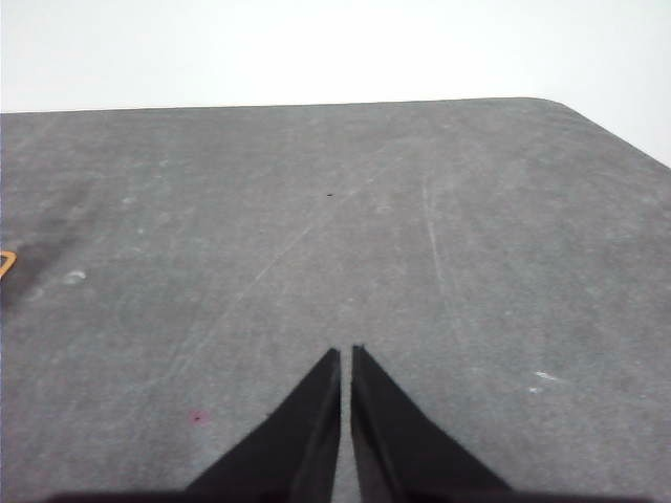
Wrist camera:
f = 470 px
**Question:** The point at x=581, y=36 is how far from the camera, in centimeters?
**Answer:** 66 centimeters

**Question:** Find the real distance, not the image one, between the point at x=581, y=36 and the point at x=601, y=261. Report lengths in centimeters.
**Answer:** 45 centimeters

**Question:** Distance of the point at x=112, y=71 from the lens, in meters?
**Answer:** 0.63 meters

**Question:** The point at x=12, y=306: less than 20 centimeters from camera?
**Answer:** No

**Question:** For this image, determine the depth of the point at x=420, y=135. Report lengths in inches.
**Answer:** 23 inches

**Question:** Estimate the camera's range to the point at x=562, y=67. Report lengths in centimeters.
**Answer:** 69 centimeters

